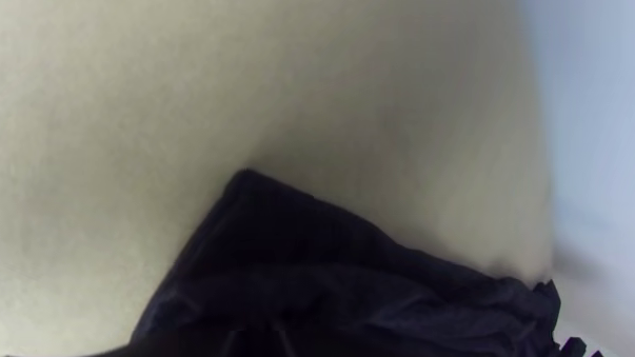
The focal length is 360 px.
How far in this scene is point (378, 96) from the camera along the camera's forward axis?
0.132 m

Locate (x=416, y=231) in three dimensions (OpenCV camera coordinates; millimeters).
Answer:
(50, 25, 177)

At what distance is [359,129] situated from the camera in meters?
0.130

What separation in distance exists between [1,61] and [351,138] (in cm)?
10.9

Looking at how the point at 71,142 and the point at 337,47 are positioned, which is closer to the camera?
the point at 71,142

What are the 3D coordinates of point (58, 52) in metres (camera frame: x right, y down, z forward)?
(-0.055, -0.030, 0.062)

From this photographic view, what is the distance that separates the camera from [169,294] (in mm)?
89

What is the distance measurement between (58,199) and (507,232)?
32.3 centimetres

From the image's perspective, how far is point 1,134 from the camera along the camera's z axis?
0.190ft

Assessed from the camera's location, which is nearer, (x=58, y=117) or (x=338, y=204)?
(x=58, y=117)

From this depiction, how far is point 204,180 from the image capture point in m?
0.096

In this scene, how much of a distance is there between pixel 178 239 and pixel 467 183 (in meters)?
0.167

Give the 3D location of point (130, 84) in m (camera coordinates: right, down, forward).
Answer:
(-0.043, -0.023, 0.076)

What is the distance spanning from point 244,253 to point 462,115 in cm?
13.5

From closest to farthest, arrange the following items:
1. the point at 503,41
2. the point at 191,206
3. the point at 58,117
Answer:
the point at 58,117 → the point at 191,206 → the point at 503,41

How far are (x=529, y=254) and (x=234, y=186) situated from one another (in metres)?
0.429

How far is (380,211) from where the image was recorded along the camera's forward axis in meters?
0.152

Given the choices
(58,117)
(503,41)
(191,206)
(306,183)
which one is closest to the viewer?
(58,117)

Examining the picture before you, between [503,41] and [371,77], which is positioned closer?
[371,77]

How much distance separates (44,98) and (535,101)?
1.024 ft

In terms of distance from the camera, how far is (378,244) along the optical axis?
0.143 meters

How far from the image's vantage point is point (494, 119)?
8.08 inches

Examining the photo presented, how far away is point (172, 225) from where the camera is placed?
0.306 feet
